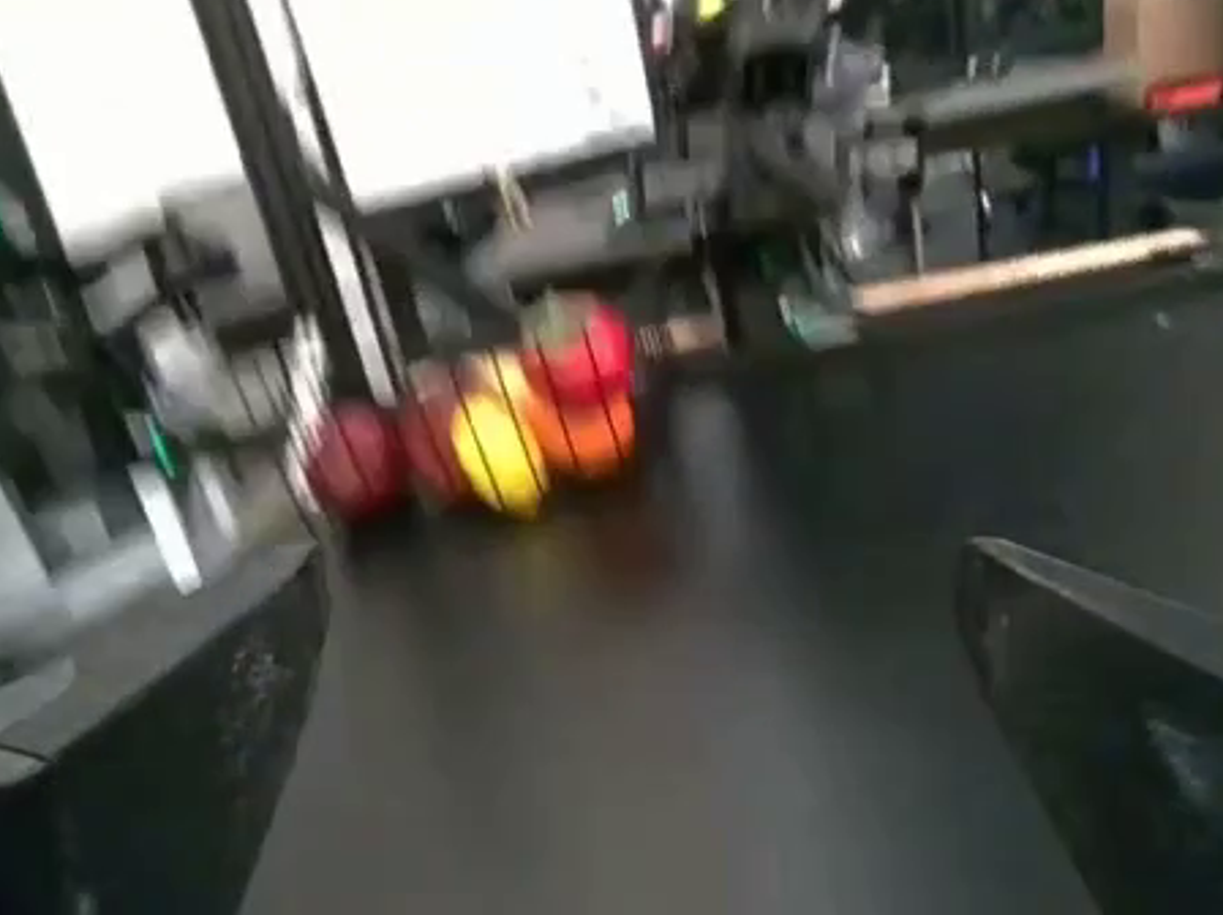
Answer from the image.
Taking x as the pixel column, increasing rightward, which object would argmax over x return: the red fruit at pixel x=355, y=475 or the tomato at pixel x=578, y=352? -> the tomato
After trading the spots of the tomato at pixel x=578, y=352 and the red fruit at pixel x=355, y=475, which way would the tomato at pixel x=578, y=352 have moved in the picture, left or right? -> left
